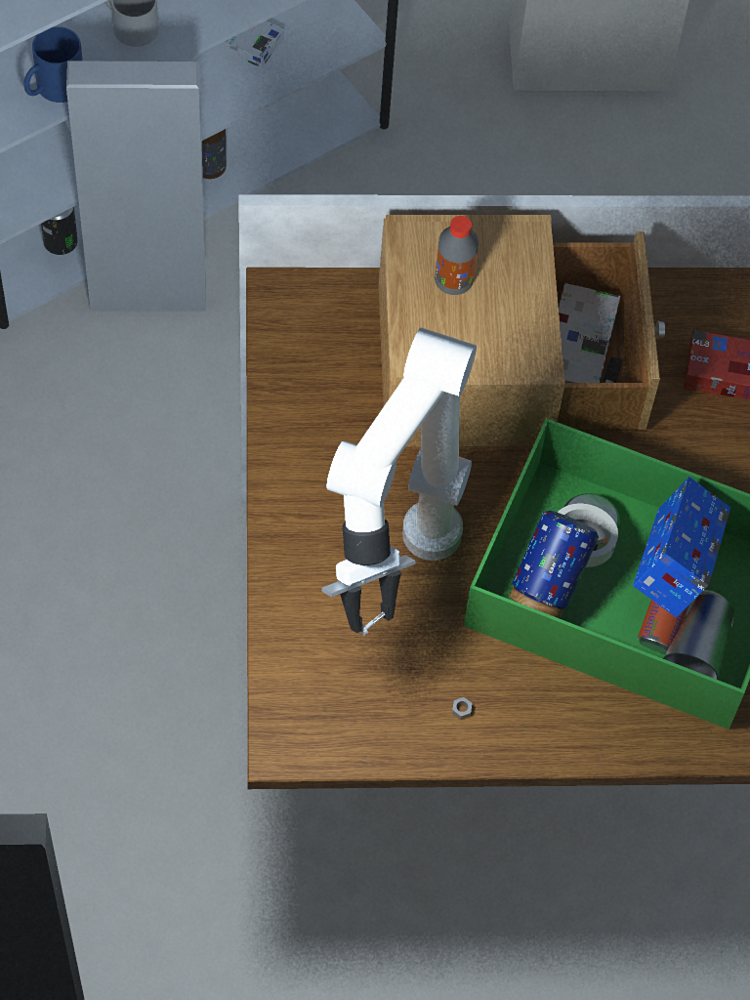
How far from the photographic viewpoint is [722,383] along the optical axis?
11.699ft

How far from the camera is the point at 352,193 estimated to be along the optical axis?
4.675m

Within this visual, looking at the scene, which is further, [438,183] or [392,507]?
[438,183]

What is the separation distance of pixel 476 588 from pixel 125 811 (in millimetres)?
1014

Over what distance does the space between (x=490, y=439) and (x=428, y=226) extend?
0.330 metres

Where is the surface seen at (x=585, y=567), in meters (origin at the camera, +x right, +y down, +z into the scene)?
(0.304, 0.098, 3.434)

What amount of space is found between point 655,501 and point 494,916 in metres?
0.867

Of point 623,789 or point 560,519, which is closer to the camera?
point 560,519

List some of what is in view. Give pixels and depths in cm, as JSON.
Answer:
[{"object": "cup", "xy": [703, 636], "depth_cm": 328.2}, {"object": "jar", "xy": [554, 563], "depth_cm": 328.1}]

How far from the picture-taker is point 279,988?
3.879 metres

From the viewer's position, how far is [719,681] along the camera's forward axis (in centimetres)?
322.5

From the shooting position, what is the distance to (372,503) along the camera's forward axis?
299.0 cm

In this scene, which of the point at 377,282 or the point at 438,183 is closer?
the point at 377,282

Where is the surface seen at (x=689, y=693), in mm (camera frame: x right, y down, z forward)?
(435, 268, 3280)

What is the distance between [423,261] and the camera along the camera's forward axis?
11.424ft

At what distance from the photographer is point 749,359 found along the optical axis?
3580 mm

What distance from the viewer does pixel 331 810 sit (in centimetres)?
403.6

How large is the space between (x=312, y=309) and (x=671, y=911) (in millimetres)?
1194
